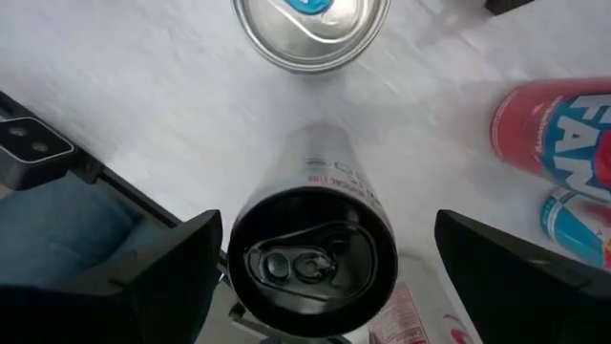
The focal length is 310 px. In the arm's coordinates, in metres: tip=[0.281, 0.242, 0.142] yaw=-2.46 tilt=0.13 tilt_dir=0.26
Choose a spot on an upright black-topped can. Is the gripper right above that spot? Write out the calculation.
Upright black-topped can: pixel (310, 253)
Spot straight below the gripper: (334, 224)
Offset right in the image ≈ -0.007 m
Offset up in the image ≈ -0.004 m
Image right, in the arm's axes = (cos(yaw), sin(yaw)) = (cos(-2.46), sin(-2.46)) = (-0.777, -0.630)
Image up, in the arm's axes = (-sin(yaw), cos(yaw)) = (0.630, -0.777)
Move = offset right · image right + offset up · image up = -0.007 · (-0.777, -0.630) + (-0.004) · (0.630, -0.777) = (0.003, 0.008) m
Goal = tip + move = (0.281, 0.242) + (0.003, 0.008) = (0.284, 0.250) m
Length of the move = √(0.003² + 0.008²) = 0.009 m
Lined up (within 0.02 m)? 0.009 < 0.02, so yes
